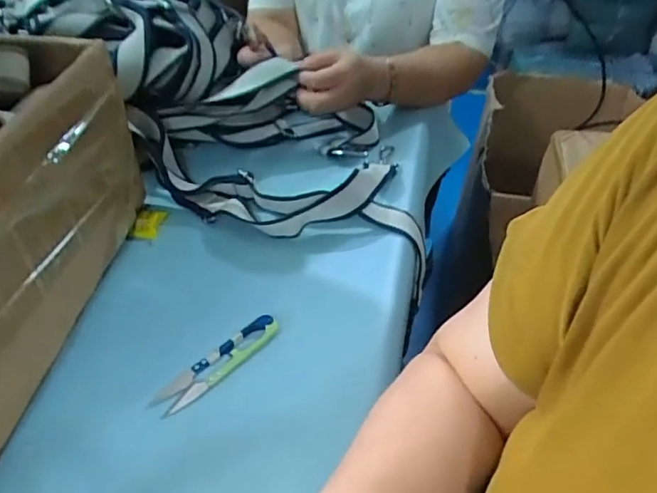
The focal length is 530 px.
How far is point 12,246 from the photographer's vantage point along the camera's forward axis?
14.09 inches

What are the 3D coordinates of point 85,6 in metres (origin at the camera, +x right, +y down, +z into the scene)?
(-0.259, -0.255, 0.564)

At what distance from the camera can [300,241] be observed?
0.559m

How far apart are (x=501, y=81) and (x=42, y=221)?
138.1cm

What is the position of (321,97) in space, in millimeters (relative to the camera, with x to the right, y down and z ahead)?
(-8, -177, 631)

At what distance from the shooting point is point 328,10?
55.86 inches

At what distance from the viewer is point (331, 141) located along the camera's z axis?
70.4 cm

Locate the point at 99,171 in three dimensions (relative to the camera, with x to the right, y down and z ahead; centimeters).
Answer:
(-20.0, -6.6, 46.2)

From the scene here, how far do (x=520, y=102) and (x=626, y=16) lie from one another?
4.326 ft

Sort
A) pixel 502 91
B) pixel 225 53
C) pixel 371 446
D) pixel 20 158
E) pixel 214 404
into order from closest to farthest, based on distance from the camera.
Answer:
pixel 371 446 → pixel 20 158 → pixel 214 404 → pixel 225 53 → pixel 502 91

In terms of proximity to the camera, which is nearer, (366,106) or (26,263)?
(26,263)

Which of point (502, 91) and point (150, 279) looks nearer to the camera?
point (150, 279)

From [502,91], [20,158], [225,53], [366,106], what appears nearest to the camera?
[20,158]

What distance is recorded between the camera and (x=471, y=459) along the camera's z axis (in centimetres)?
30.8

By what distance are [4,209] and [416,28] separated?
831 mm

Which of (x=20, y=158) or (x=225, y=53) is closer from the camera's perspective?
(x=20, y=158)

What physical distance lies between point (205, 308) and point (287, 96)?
0.308m

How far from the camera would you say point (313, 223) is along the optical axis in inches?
21.96

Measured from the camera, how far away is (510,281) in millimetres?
303

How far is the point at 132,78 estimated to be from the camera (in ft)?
1.926

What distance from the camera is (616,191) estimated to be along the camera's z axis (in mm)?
242

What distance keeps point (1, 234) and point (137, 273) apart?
0.182 m

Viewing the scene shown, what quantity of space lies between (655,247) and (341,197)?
365mm
